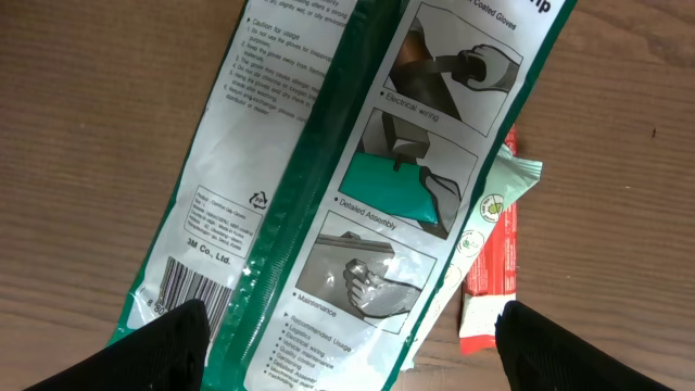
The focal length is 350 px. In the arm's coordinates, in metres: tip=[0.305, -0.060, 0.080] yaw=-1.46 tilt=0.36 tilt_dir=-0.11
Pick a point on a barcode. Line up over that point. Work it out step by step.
Barcode: pixel (187, 286)
Where the gripper would land: (337, 260)
Error right in the image ≈ -0.069 m
Error up in the image ≈ -0.015 m
Image right, in the arm's axes = (cos(yaw), sin(yaw)) = (cos(-1.46), sin(-1.46)) = (0.111, -0.994)
Image up, in the arm's axes = (-sin(yaw), cos(yaw)) = (0.994, 0.111)
Move = error right × image right + error up × image up = -0.069 × (0.111, -0.994) + (-0.015) × (0.994, 0.111) = (-0.023, 0.067) m
New position = tip + move = (0.305, -0.060) + (-0.023, 0.067) = (0.282, 0.007) m
Length of the move = √((-0.023)² + 0.067²) = 0.071 m
Lined up already (within 0.02 m)? 0.071 ≥ 0.02, so no
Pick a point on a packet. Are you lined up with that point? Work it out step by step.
Packet: pixel (276, 239)
Where the gripper would land: (337, 260)
Error right in the image ≈ -0.026 m
Error up in the image ≈ 0.009 m
Image right, in the arm's axes = (cos(yaw), sin(yaw)) = (cos(-1.46), sin(-1.46)) = (0.111, -0.994)
Image up, in the arm's axes = (-sin(yaw), cos(yaw)) = (0.994, 0.111)
Move = error right × image right + error up × image up = -0.026 × (0.111, -0.994) + 0.009 × (0.994, 0.111) = (0.006, 0.027) m
New position = tip + move = (0.305, -0.060) + (0.006, 0.027) = (0.311, -0.033) m
Length of the move = √(0.006² + 0.027²) = 0.028 m
Lined up (within 0.02 m)? 0.028 ≥ 0.02, so no
